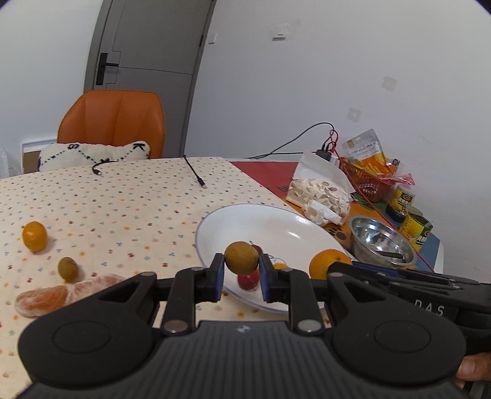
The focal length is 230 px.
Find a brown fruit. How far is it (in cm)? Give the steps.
Pixel: (241, 255)
Endpoints: (239, 241), (243, 274)
Span in pixels = √((243 − 239)² + (274 − 241)²) = 33 px
Physical span ≈ 2.1 cm
Distance from the camera = focal length × physical span ÷ span in pixels = 230 × 2.1 ÷ 33 = 14.6 cm
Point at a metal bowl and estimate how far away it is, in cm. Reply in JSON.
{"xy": [372, 236], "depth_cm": 38.4}
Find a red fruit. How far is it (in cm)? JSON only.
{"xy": [248, 281], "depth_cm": 23.7}
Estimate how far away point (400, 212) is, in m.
0.580
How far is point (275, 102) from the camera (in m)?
1.075
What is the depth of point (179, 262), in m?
0.266
